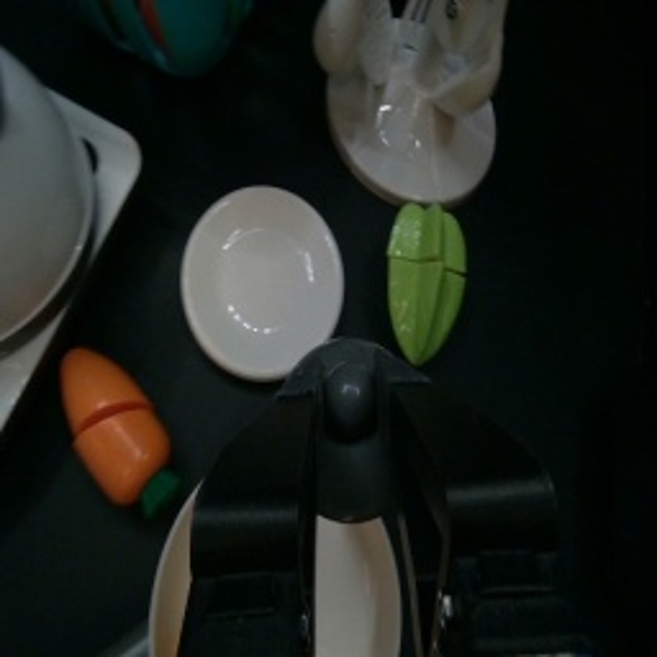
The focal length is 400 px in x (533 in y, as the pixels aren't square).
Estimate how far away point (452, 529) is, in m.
0.072
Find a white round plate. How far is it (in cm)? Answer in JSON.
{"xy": [263, 281], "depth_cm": 25.6}
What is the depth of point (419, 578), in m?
0.102
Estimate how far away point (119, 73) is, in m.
0.296
